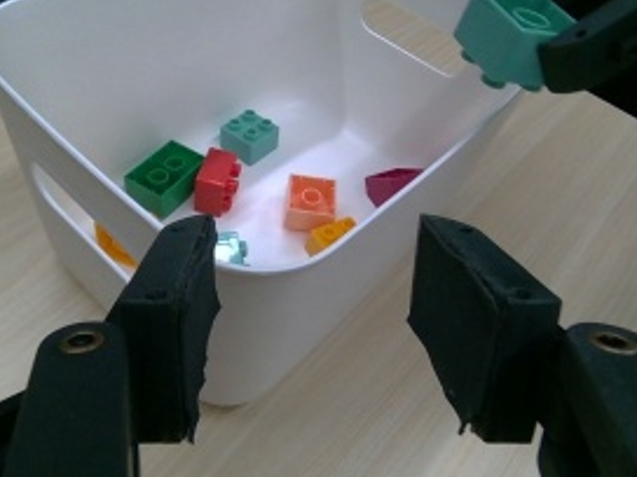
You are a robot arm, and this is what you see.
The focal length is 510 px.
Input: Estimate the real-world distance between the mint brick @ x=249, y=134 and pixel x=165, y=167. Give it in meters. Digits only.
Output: 0.068
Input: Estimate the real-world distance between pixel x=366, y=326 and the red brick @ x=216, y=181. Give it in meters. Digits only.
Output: 0.130
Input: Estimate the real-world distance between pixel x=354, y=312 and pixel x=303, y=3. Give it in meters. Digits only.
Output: 0.219
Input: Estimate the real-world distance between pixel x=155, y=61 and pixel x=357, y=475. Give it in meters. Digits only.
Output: 0.258
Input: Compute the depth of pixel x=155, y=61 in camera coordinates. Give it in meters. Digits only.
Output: 0.295
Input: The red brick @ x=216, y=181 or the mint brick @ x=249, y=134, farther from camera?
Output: mint brick
